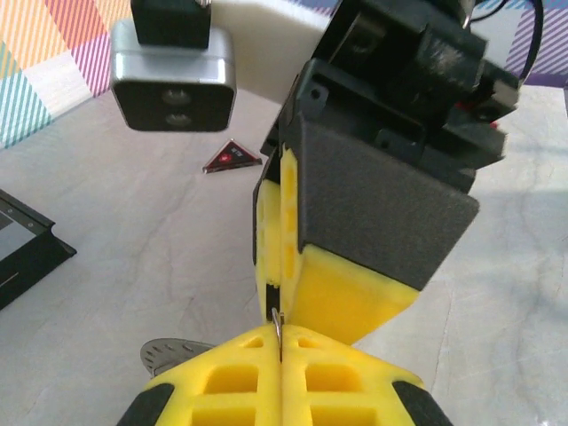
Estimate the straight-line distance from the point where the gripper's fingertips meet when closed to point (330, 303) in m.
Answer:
0.017

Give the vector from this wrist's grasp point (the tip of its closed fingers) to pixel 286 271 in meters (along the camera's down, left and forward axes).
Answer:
(-0.018, -0.001, 0.012)

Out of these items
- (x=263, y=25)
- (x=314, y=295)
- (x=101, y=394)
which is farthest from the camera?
(x=101, y=394)

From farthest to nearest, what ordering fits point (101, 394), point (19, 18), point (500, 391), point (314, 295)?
point (19, 18) → point (101, 394) → point (500, 391) → point (314, 295)

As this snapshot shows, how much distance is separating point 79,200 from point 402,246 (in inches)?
16.03

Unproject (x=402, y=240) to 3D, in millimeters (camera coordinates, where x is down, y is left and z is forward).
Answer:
(7, -33, 93)

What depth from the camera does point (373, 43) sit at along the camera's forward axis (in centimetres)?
9.8

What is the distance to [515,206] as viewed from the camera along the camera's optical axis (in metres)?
0.324

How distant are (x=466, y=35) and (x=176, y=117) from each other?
0.100 metres

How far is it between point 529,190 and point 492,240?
0.086 m

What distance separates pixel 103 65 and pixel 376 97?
684mm

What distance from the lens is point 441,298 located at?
0.263 meters

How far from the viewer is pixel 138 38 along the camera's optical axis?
0.354 ft

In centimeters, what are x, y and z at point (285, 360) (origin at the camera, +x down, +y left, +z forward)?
(3.0, -0.1, 7.1)

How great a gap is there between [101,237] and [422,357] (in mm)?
310

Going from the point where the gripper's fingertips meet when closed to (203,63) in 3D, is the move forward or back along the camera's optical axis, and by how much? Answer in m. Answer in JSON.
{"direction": "forward", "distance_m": 0.021}

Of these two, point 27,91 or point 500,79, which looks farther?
point 27,91

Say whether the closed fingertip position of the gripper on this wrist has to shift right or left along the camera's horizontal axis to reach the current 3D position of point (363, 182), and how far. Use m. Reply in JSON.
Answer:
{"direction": "right", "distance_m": 0.022}

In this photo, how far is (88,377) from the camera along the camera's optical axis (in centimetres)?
24.7

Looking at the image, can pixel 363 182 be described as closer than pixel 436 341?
Yes

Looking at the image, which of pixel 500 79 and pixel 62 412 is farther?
pixel 62 412

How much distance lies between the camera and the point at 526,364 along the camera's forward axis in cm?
22.3

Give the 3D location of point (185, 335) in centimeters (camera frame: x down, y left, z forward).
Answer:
(9.2, 7.1, 26.3)

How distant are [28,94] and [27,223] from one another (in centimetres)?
33.7

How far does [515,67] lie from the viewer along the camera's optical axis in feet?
1.786

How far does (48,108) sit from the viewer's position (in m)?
0.569

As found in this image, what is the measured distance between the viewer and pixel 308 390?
2.73 inches
